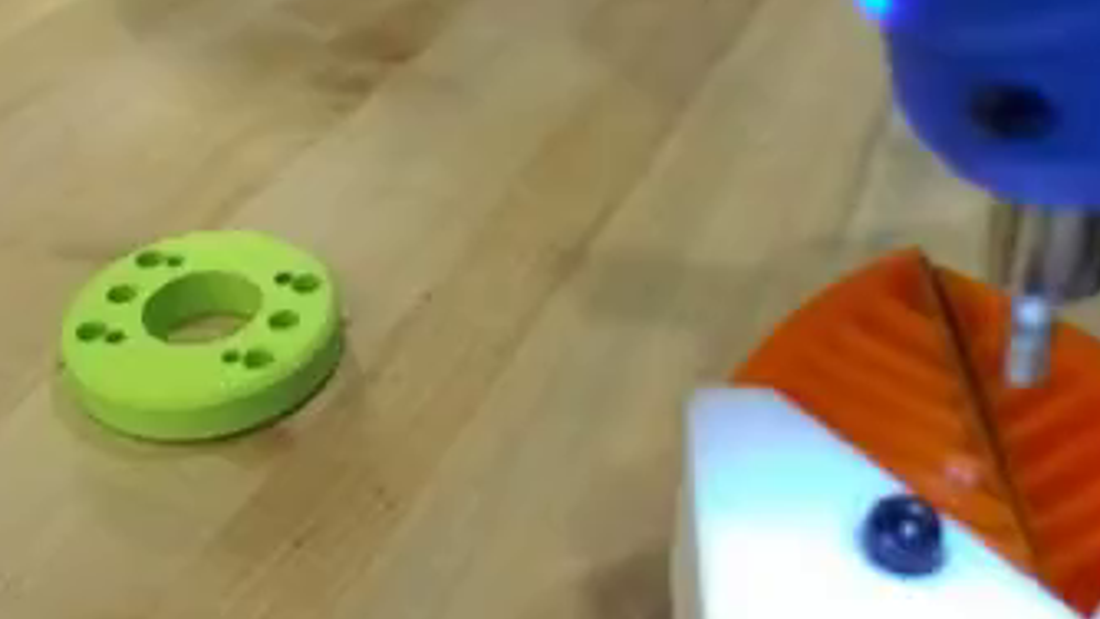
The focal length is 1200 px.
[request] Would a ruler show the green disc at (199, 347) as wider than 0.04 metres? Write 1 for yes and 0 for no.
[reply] 1
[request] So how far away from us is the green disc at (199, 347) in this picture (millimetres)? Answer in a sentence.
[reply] Looking through the camera, the green disc at (199, 347) is about 384 millimetres away.
